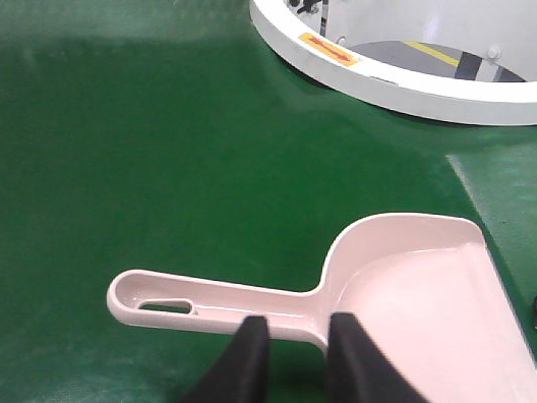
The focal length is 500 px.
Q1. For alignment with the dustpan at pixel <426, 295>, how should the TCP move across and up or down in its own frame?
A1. 105 millimeters right, 128 millimeters down.

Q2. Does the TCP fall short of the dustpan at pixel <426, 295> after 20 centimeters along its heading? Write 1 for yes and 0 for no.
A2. 1

